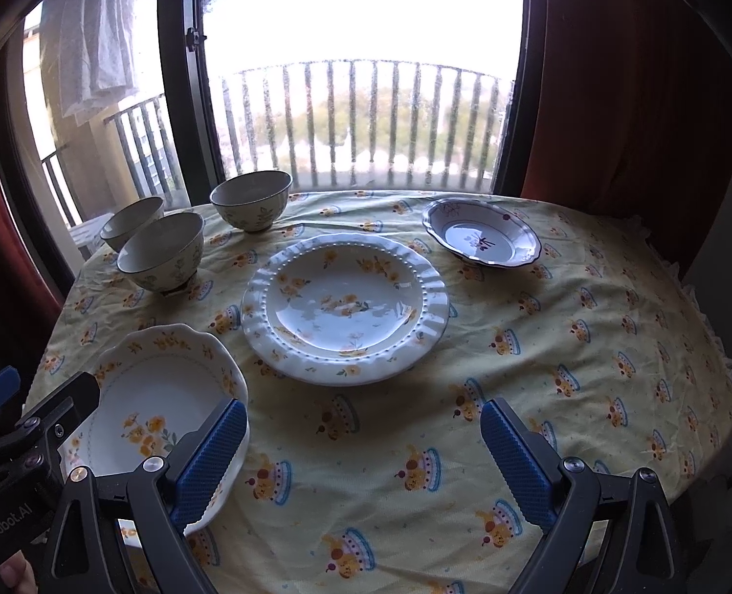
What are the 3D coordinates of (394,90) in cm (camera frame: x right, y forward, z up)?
(6.7, 58.3, 48.5)

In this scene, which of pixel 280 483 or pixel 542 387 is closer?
pixel 280 483

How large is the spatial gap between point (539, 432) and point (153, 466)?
28.3 centimetres

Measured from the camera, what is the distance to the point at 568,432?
218 millimetres

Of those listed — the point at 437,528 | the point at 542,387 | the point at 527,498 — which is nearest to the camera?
the point at 527,498

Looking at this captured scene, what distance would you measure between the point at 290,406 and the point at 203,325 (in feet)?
0.464

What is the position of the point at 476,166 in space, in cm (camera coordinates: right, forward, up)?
(29.6, 72.1, 35.5)

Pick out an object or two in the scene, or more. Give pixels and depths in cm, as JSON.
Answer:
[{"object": "yellow printed tablecloth", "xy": [585, 373], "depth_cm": 26.3}, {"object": "ridged-rim flowered plate", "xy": [345, 307], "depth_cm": 32.0}, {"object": "small purple-trimmed dish", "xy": [482, 231], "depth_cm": 43.9}]

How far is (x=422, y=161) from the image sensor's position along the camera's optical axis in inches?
28.19

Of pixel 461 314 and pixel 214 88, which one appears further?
pixel 214 88

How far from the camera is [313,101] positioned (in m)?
0.587

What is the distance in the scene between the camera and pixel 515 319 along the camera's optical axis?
1.036ft

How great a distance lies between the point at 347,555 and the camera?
0.155 metres

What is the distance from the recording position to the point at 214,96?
52.2 cm

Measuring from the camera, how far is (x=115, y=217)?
0.384 metres

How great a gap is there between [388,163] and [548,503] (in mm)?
774

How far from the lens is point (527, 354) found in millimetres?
279

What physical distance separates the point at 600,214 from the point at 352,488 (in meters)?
0.745
